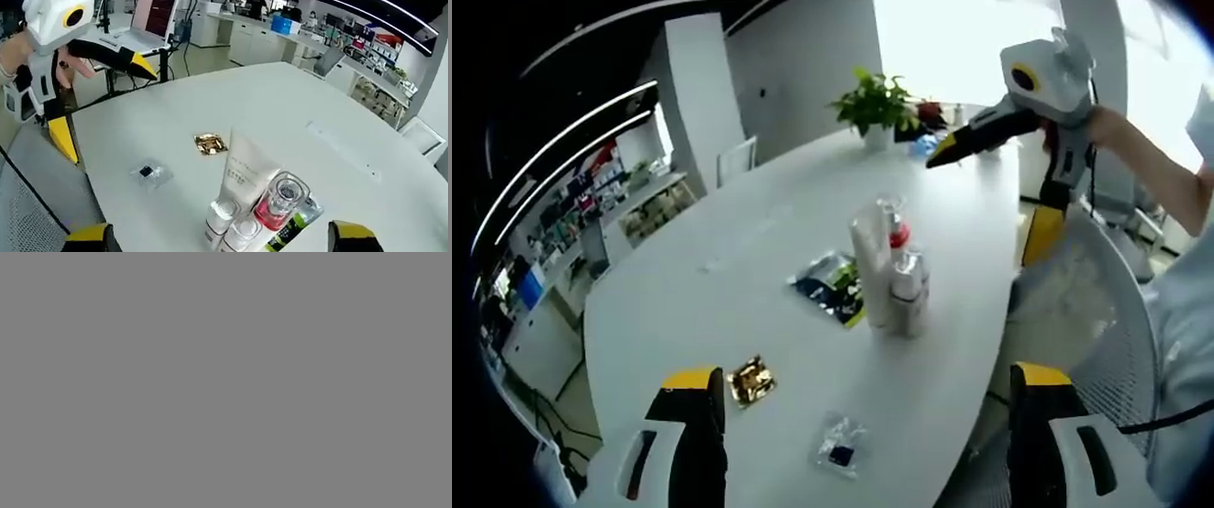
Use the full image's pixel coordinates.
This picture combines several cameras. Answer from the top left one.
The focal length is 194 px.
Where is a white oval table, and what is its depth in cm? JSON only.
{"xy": [343, 149], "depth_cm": 51.0}
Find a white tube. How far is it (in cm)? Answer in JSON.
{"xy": [248, 171], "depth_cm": 18.8}
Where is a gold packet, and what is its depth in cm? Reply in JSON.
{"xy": [210, 144], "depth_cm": 44.0}
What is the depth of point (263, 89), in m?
0.719
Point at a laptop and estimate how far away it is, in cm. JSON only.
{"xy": [150, 14], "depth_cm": 57.7}
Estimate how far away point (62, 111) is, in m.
0.142
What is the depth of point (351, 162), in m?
0.470
